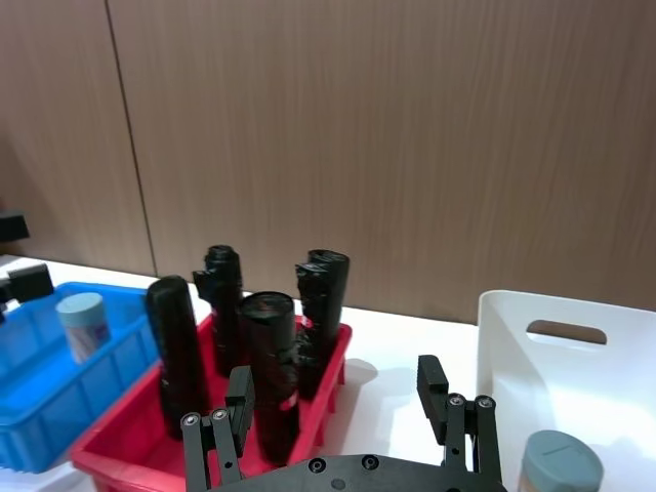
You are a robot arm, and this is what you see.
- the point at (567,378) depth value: 0.46 m
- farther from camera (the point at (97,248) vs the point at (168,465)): The point at (97,248)
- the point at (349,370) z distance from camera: 0.51 m
